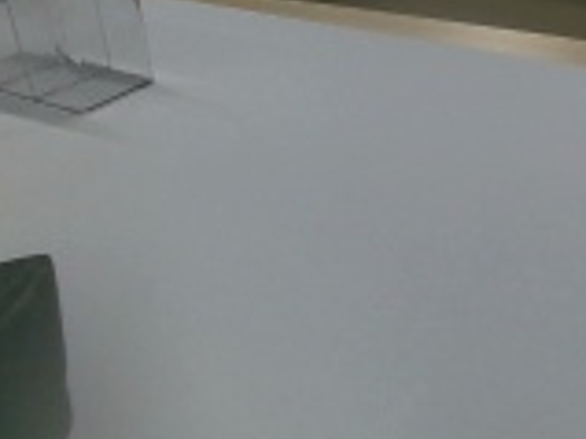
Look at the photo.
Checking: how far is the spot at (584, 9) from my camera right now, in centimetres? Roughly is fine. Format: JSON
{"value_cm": 150}
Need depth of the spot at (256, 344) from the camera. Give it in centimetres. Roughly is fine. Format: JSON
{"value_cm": 28}
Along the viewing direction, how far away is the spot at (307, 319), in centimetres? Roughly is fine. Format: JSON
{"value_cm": 28}
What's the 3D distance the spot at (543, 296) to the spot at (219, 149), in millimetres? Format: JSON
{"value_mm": 194}
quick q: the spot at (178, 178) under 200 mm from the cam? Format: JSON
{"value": false}
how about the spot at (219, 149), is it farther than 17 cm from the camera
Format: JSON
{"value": true}
